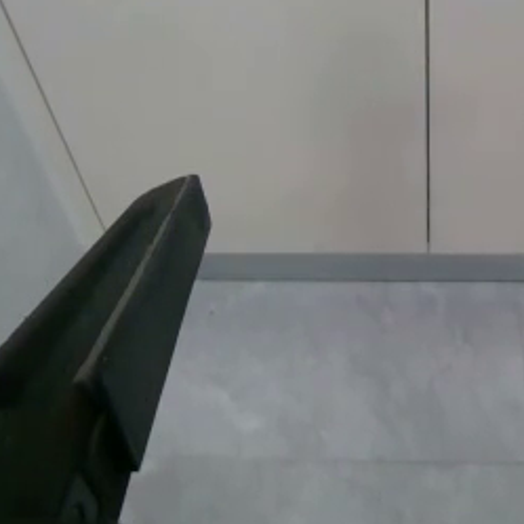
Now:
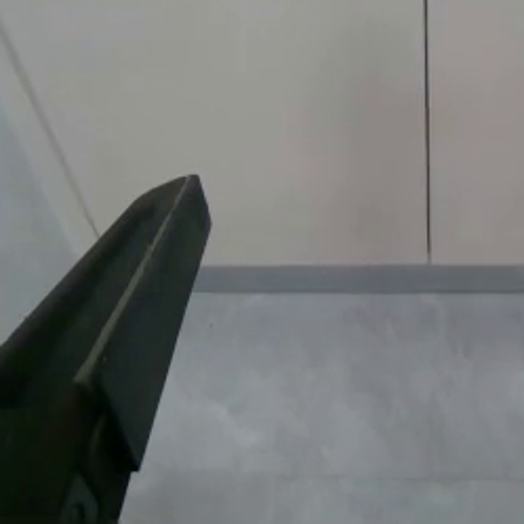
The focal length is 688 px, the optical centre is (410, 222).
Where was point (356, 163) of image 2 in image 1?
[357, 151]
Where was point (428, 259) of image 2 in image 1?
[427, 249]
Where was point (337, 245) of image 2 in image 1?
[338, 233]
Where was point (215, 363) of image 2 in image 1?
[217, 350]
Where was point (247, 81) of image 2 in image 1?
[249, 69]
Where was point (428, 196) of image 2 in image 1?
[428, 185]
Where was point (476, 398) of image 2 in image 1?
[475, 386]
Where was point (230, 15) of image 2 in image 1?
[233, 4]
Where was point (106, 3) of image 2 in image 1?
out of view
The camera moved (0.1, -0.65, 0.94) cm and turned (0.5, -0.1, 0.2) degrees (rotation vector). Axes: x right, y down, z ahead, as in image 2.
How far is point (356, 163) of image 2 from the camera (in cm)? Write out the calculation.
Same point in image 1: (357, 151)
Lens distortion: small
Corrected for the turn = (357, 151) rotated by (-0.5, 0.1, -0.2) degrees = (358, 157)
Shift in y = 157 − 163 = -6 px, too small to triangulate
Depth by eye ≈ 77.4 cm
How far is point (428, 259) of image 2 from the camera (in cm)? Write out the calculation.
Same point in image 1: (427, 249)
Lens distortion: small
Corrected for the turn = (427, 249) rotated by (-0.5, 0.1, -0.2) degrees = (428, 255)
Shift in y = 255 − 259 = -4 px, too small to triangulate
Depth by eye ≈ 88.7 cm
